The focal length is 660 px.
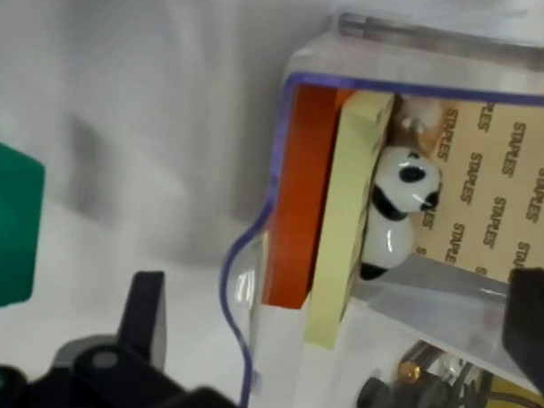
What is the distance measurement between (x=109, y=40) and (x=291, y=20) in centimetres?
8.1

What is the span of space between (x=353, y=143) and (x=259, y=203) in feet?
0.22

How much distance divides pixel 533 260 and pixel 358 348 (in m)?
0.16

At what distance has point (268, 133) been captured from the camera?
0.792 ft

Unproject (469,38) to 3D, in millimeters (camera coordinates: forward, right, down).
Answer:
(230, 67, -57)

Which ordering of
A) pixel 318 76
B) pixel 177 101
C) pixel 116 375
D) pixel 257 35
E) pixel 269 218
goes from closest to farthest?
pixel 116 375 → pixel 318 76 → pixel 269 218 → pixel 177 101 → pixel 257 35

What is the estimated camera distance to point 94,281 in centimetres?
19.3

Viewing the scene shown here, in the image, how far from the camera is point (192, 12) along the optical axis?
0.19 m

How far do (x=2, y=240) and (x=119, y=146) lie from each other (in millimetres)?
64

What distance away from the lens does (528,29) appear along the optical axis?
0.844 feet

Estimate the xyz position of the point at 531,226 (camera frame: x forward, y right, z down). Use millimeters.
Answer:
(242, 91, 8)

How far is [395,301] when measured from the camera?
0.876ft

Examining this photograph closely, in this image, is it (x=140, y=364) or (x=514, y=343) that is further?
(x=514, y=343)

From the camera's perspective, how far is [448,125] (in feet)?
0.81

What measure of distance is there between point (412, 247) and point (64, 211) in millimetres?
144

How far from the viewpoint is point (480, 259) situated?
25.3 cm

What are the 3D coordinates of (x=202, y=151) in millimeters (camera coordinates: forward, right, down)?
(214, -23, -17)

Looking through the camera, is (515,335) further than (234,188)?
No

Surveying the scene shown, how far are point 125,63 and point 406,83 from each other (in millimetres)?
78

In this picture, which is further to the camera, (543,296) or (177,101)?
(177,101)

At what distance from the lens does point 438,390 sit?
49.7 centimetres

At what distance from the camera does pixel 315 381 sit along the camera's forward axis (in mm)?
353

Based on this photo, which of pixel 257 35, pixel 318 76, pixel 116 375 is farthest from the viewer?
pixel 257 35
